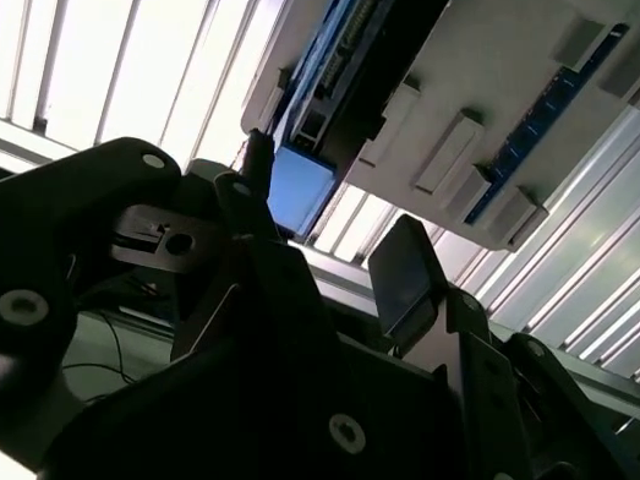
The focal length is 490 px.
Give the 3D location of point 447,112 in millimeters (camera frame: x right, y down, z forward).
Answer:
(77, -77, 295)

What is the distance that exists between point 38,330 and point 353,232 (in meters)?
0.298

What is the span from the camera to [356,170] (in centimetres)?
31.6

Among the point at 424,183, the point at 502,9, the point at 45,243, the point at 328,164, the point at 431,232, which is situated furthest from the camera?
the point at 431,232

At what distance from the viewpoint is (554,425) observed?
0.338 ft

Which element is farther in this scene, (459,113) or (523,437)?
(459,113)

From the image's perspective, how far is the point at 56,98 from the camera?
0.973ft

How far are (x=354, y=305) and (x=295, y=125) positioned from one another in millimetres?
253

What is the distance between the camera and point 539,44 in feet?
0.907

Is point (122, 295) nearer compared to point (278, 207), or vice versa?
point (278, 207)

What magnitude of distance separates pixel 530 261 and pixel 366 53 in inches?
10.91

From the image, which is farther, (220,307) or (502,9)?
(502,9)

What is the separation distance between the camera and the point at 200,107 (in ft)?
0.989

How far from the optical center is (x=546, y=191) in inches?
12.94

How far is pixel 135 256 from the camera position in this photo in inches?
3.86

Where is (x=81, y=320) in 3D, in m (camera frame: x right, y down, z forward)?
(-0.647, 0.217, 1.278)

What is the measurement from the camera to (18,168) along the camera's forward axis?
1.049 feet

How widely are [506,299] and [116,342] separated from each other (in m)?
1.190

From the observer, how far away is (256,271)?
8.4cm

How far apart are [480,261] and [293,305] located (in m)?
0.313

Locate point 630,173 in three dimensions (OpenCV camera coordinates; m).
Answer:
(0.207, -0.045, 0.331)

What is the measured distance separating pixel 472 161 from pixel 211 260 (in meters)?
0.246

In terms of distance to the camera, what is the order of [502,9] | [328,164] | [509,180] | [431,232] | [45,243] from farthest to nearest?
[431,232], [509,180], [502,9], [328,164], [45,243]
